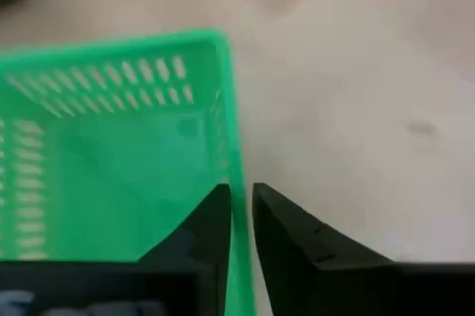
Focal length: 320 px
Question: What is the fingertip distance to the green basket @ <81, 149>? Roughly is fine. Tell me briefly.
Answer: 105 mm.

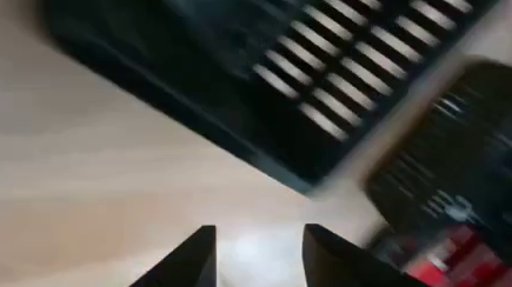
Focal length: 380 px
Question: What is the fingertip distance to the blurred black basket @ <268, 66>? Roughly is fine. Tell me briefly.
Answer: 71 mm.

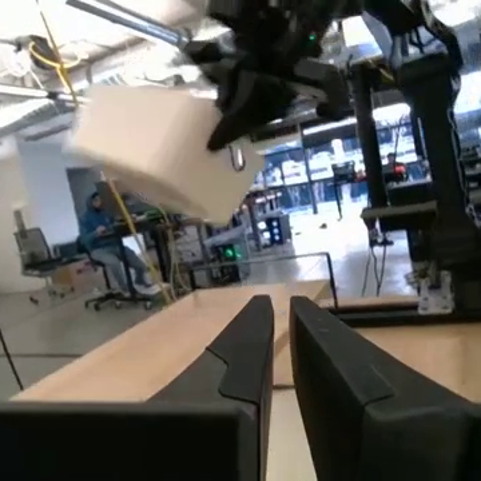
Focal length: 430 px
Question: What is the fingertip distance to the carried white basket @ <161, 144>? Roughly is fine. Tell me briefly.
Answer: 296 mm.

